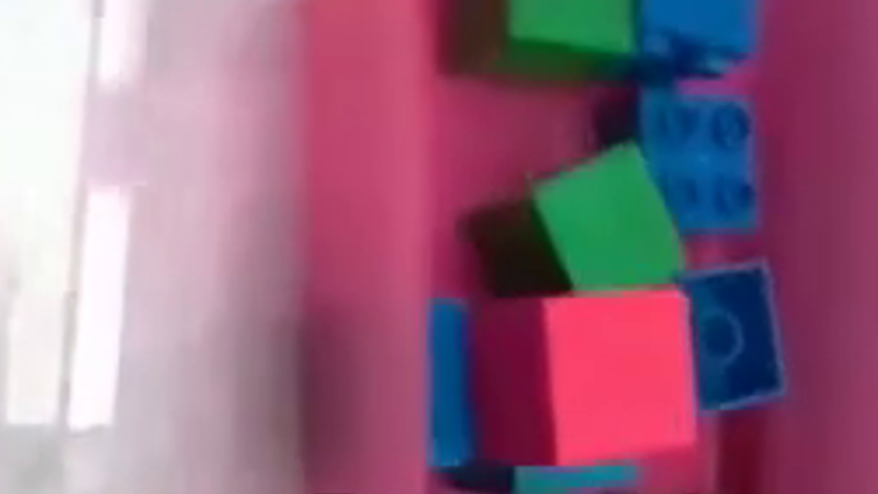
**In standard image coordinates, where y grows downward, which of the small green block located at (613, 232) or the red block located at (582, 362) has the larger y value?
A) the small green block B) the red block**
B

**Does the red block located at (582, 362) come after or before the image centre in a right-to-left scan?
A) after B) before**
B

